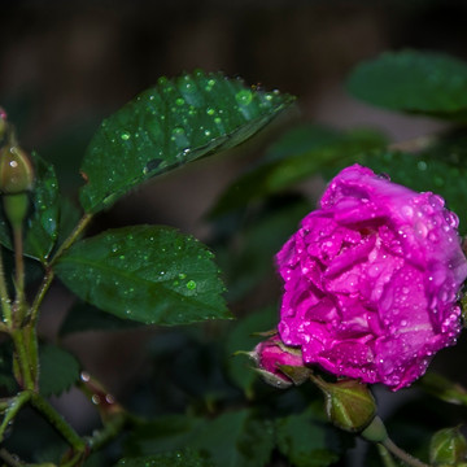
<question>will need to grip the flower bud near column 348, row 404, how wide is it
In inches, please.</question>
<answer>I'd put it at 0.5 inches.</answer>
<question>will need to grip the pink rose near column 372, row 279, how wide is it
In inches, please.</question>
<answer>I'd put it at 1.9 inches.</answer>
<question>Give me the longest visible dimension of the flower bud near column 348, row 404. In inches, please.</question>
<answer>I make the flower bud near column 348, row 404 about 0.7 inches.</answer>
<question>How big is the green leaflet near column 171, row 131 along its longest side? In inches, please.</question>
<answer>I'd put the green leaflet near column 171, row 131 at 2.2 inches.</answer>
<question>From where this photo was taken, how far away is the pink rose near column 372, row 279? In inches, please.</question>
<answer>About 12.0 inches from the camera.</answer>
